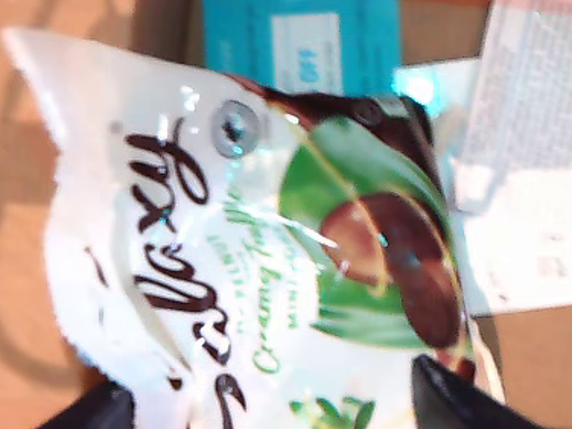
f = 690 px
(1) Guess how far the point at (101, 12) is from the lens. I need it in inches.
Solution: Approximately 6.2 inches.
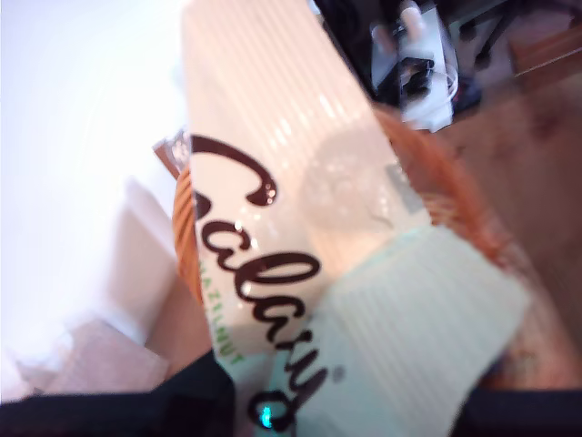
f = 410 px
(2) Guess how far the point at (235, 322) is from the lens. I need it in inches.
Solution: Approximately 3.1 inches.
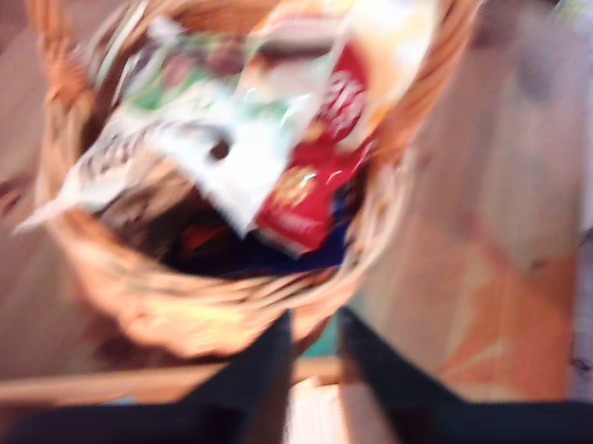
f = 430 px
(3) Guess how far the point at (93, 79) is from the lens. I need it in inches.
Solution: Approximately 8.9 inches.
